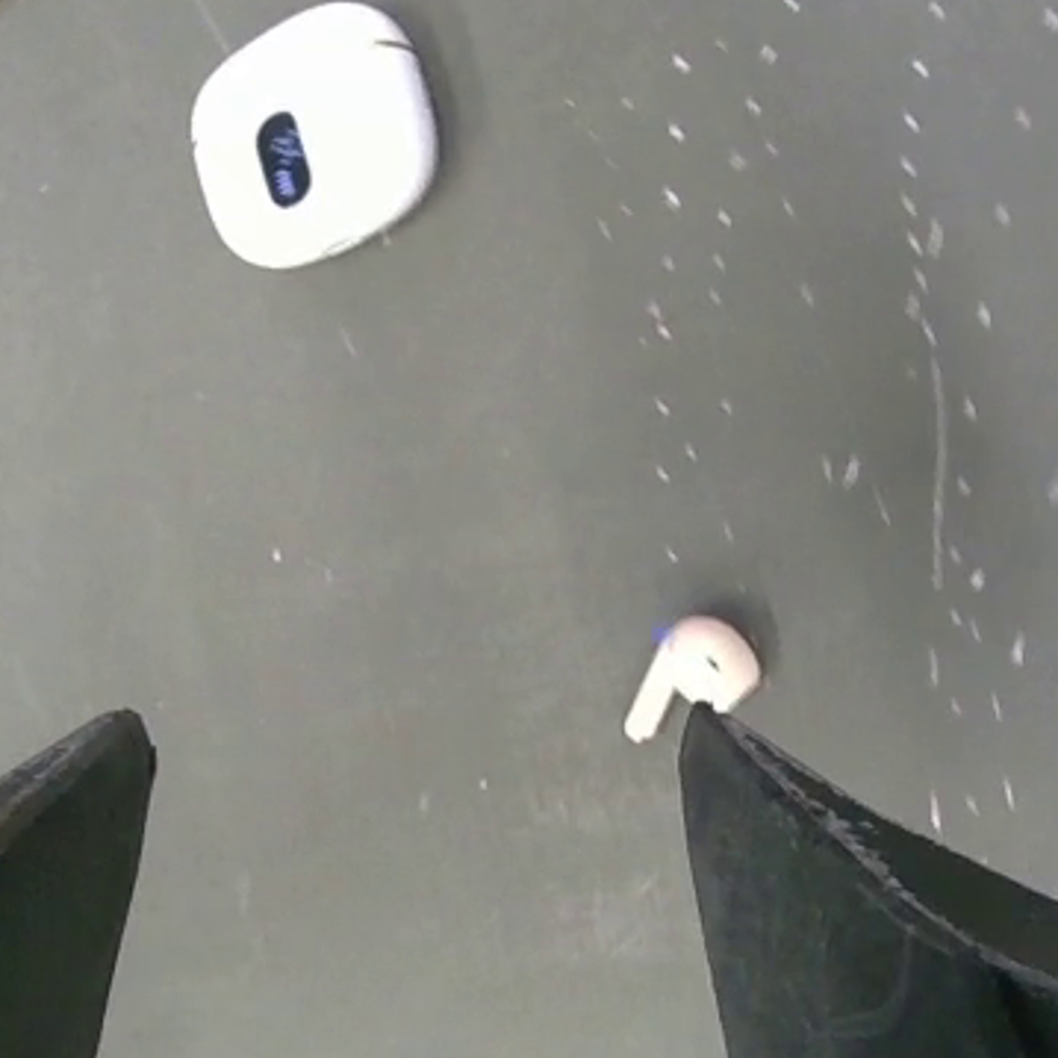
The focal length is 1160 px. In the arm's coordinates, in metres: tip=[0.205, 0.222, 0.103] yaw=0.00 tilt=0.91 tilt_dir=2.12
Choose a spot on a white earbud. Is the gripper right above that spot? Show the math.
White earbud: at (702, 658)
Spot straight below the gripper: (666, 638)
Offset right in the image ≈ 0.009 m
Offset up in the image ≈ -0.002 m
Image right, in the arm's axes = (cos(yaw), sin(yaw)) = (cos(0.00), sin(0.00)) = (1.000, 0.000)
Image up, in the arm's axes = (-sin(yaw), cos(yaw)) = (0.000, 1.000)
Move = offset right · image right + offset up · image up = 0.009 · (1.000, 0.000) + (-0.002) · (0.000, 1.000) = (0.009, -0.002) m
New position = tip + move = (0.205, 0.222) + (0.009, -0.002) = (0.214, 0.220) m
Distance to move = √(0.009² + (-0.002)²) = 0.009 m
Lined up (within 0.02 m)? 0.009 < 0.02, so yes
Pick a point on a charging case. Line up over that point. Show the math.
Charging case: at (310, 128)
Spot straight below the gripper: (666, 638)
Offset right in the image ≈ -0.069 m
Offset up in the image ≈ 0.097 m
Image right, in the arm's axes = (cos(yaw), sin(yaw)) = (cos(0.00), sin(0.00)) = (1.000, 0.000)
Image up, in the arm's axes = (-sin(yaw), cos(yaw)) = (0.000, 1.000)
Move = offset right · image right + offset up · image up = -0.069 · (1.000, 0.000) + 0.097 · (0.000, 1.000) = (-0.069, 0.097) m
New position = tip + move = (0.205, 0.222) + (-0.069, 0.097) = (0.136, 0.319) m
Distance to move = √((-0.069)² + 0.097²) = 0.119 m
Lined up to begin with (within 0.02 m)? 0.119 ≥ 0.02, so no
